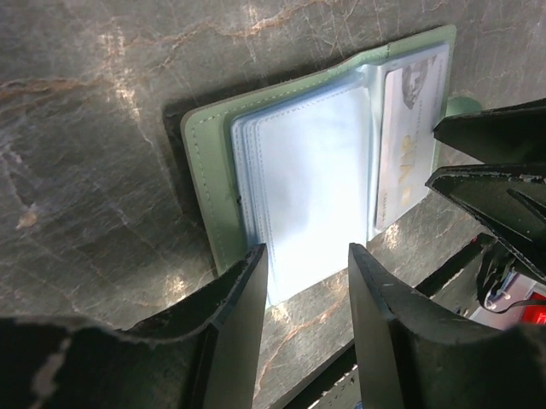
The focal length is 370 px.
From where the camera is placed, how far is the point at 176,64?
4.30 inches

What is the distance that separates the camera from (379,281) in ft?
0.322

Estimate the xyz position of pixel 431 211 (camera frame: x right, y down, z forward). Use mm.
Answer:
(115, 5, 258)

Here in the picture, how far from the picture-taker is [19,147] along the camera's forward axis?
3.73 inches

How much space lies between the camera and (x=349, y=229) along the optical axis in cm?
18.1

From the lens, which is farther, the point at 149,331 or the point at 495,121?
the point at 495,121

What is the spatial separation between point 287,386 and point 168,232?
0.142 m

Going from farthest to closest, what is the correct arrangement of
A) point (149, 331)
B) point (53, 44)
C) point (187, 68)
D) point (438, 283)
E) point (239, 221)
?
point (438, 283), point (239, 221), point (187, 68), point (53, 44), point (149, 331)

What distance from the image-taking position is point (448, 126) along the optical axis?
191 mm

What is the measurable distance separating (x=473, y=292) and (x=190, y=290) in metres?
0.385

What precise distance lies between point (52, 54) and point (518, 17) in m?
0.275

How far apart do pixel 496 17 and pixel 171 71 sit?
0.211 m

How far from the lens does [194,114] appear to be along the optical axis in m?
0.109

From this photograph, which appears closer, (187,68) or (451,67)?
(187,68)

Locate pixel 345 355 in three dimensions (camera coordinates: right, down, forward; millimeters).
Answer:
(55, 114, 273)

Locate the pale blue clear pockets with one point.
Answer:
(306, 188)

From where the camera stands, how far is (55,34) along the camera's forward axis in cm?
9.0

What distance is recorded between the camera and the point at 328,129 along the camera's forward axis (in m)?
0.143
